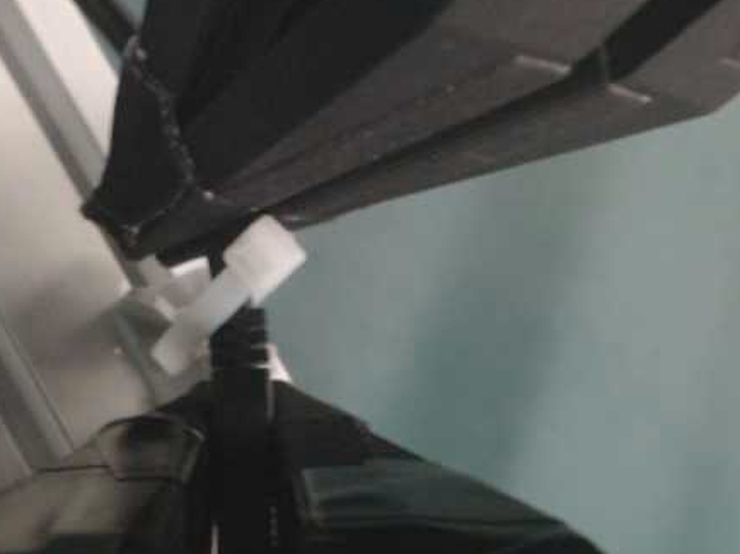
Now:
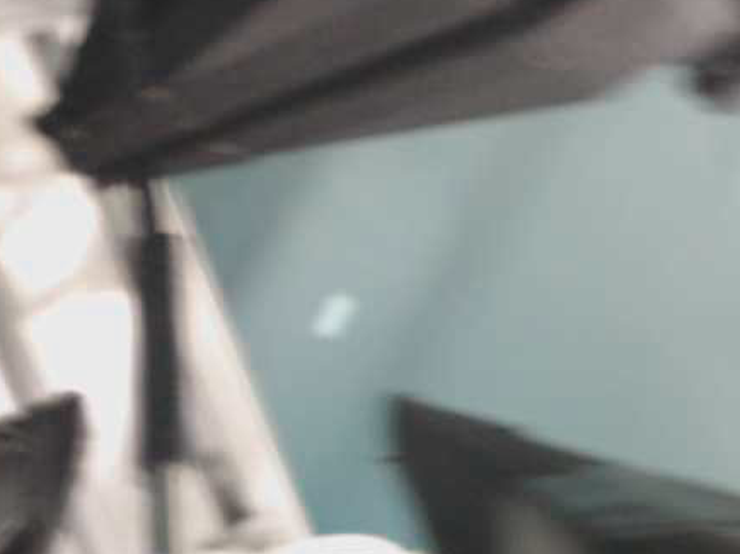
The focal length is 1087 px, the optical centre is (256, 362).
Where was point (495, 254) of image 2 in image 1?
[737, 459]
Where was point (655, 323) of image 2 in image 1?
out of view
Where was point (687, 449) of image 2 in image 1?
out of view
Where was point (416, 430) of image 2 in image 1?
moved
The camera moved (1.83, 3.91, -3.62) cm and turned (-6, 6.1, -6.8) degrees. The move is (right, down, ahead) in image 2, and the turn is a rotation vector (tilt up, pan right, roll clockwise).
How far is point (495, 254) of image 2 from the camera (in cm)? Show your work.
Match in image 1: (737, 459)
Lens distortion: small
Corrected for the turn = (737, 459) rotated by (6, -6.1, 6.8) degrees = (595, 391)
Shift in y = 391 - 254 = 137 px
Pixels from centre = 391 - 362 = 29 px
Depth = (focal length * move down - pixels from centre * move ahead) / shift = (1087 * 3.91 - 29 * (-3.62)) / 137 = (4250.17 - (-104.98)) / 137 = 4355.15 / 137 = 31.8 cm
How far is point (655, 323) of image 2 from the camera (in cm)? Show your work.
Match in image 1: out of view, so can't triangulate
Estimated depth ≈ 36.2 cm
